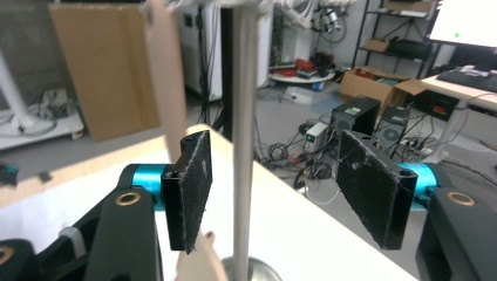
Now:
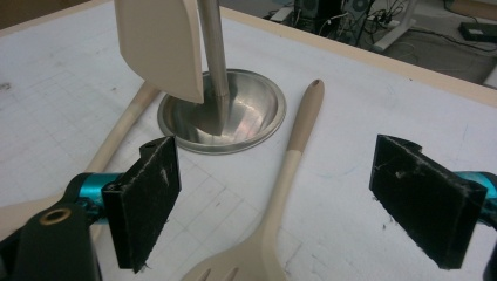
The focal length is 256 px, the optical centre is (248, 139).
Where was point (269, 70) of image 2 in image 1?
[283, 265]
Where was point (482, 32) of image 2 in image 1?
out of view
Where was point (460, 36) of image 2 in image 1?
[495, 176]
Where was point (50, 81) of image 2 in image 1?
hidden
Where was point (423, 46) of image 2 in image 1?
[457, 180]
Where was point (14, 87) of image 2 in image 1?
hidden
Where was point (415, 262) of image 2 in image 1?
out of view
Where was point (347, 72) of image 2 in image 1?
out of view
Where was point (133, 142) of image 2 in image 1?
out of view
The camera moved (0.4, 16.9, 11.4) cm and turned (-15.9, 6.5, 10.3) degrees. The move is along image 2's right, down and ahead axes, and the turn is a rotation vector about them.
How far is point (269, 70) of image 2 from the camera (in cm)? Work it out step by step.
Match in image 1: (283, 265)
Lens distortion: small
With the camera's turn undone = (283, 265) rotated by (15.9, -6.5, -10.3) degrees = (266, 180)
Shift in y = 180 - 70 = 110 px
Pixels from centre = 180 - 139 = 41 px
Depth = (focal length * move down - pixels from centre * move ahead) / shift = (256 * 16.9 - 41 * 11.4) / 110 = (4326.4 - 467.4) / 110 = 3859 / 110 = 35.1 cm
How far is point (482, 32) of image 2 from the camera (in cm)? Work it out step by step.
Match in image 1: out of view, so can't triangulate
Estimated depth ≈ 159.5 cm
